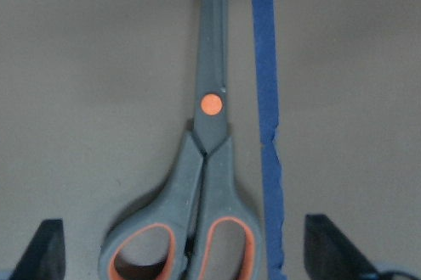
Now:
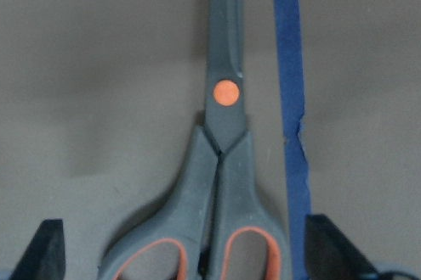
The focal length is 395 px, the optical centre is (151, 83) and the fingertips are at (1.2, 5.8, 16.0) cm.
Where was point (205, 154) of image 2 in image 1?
[193, 155]
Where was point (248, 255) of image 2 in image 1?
[229, 243]
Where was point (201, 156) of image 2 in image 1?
[189, 156]
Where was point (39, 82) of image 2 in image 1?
[57, 90]
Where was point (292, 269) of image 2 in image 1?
[266, 256]
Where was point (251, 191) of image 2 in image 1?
[230, 186]
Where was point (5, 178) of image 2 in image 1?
[26, 167]
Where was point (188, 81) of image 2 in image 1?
[180, 94]
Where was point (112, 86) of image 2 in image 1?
[118, 95]
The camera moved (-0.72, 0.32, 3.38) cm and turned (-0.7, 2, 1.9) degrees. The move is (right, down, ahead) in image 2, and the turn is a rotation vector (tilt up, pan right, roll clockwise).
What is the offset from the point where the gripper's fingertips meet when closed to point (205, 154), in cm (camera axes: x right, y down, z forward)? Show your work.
In image 1: (193, 155)
Lens distortion: small
With the camera's turn undone = (193, 155) rotated by (0.7, -2, -1.9) degrees = (181, 149)
Shift in x = 181 - 205 = -24 px
Pixels from centre = 181 - 151 = 30 px
Depth = (focal length * move right - pixels from centre * move ahead) / shift = (395 * (-0.72) - 30 * 3.38) / (-24) = (-284.4 - 101.4) / (-24) = -385.8 / (-24) = 16.1 cm
Right of the camera = (x - centre x) * depth / focal length = (205 - 151) * 16.1 / 395 = 2.2 cm
Down from the camera = (y - centre y) * depth / focal length = (154 - 83) * 16.1 / 395 = 2.9 cm
From the fingertips = (right, down, depth) - fingertips = (2.2, 2.9, 16.1) - (1.2, 5.8, 16.0) = (1.0, -2.9, 0.1) cm
Would closing now pinch that exact spot? no
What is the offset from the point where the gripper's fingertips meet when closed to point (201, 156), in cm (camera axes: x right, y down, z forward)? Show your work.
In image 1: (189, 156)
Lens distortion: small
With the camera's turn undone = (189, 156) rotated by (0.7, -2, -1.9) degrees = (177, 150)
Shift in x = 177 - 201 = -24 px
Pixels from centre = 177 - 151 = 26 px
Depth = (focal length * move right - pixels from centre * move ahead) / shift = (395 * (-0.72) - 26 * 3.38) / (-24) = (-284.4 - 87.88) / (-24) = -372.28 / (-24) = 15.5 cm
Right of the camera = (x - centre x) * depth / focal length = (201 - 151) * 15.5 / 395 = 2.0 cm
Down from the camera = (y - centre y) * depth / focal length = (156 - 83) * 15.5 / 395 = 2.9 cm
From the fingertips = (right, down, depth) - fingertips = (2.0, 2.9, 15.5) - (1.2, 5.8, 16.0) = (0.8, -2.9, -0.5) cm
Would closing now pinch that exact spot? no
